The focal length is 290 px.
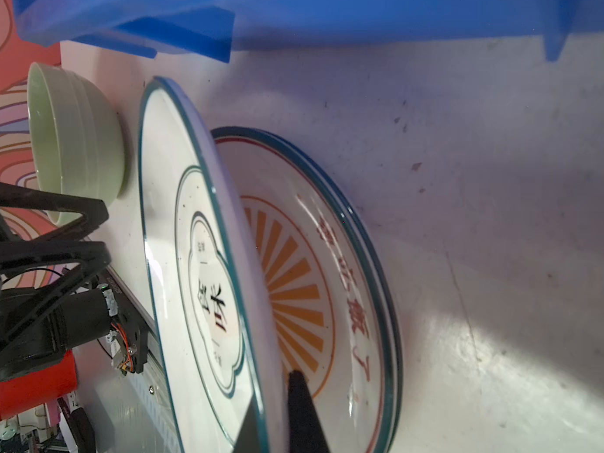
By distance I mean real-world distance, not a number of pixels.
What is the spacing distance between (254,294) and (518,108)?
0.10 metres

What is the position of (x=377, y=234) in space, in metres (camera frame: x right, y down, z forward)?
(0.034, 0.003, 0.136)

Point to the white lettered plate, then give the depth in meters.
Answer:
[195, 299], 0.178 meters

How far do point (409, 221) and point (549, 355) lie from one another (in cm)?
6.0

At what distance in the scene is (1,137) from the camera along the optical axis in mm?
476

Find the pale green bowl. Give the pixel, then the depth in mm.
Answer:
(74, 141), 257 mm

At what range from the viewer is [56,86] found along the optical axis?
0.25 metres

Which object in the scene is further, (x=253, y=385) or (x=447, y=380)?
(x=447, y=380)

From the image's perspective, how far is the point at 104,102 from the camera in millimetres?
296

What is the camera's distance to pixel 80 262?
0.526ft

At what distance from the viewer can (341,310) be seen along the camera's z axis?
14.0cm

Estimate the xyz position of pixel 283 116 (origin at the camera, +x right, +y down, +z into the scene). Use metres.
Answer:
(-0.011, -0.057, 0.162)

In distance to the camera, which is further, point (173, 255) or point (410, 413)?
point (173, 255)

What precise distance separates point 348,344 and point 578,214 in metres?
0.09

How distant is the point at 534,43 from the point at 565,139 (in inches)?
1.13

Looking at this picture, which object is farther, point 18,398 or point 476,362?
point 18,398

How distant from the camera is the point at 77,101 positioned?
0.866 ft

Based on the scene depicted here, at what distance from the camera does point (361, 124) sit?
5.22 inches

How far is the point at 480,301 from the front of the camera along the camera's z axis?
115 mm
